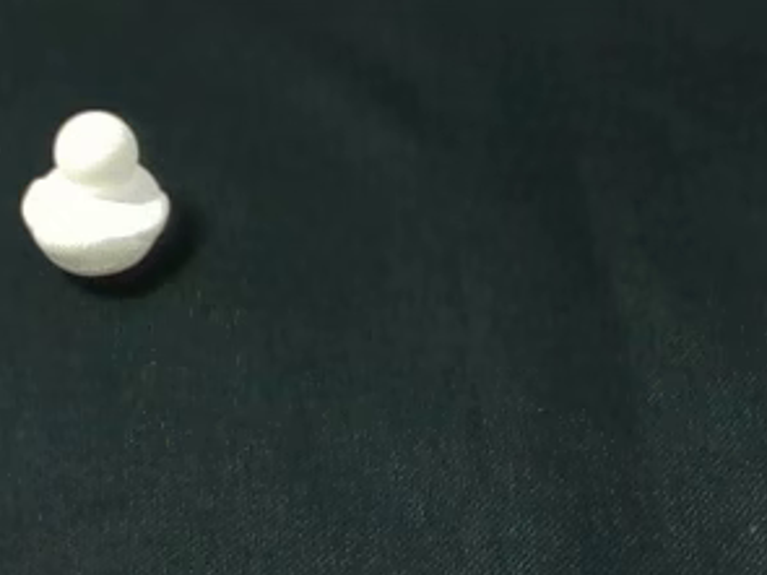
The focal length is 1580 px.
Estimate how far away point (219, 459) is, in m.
0.471
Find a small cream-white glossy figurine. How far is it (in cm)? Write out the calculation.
Location: (100, 209)
Edge pixels: (56, 138), (127, 268)
Size in pixels = sqrt((127 - 56)^2 + (268 - 138)^2) = 148 px
Actual size ≈ 4.7 cm
Distance = focal length * actual size / size in pixels = 1580 * 4.7 / 148 = 50.2 cm
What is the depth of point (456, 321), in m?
0.516
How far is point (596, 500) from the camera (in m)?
0.471
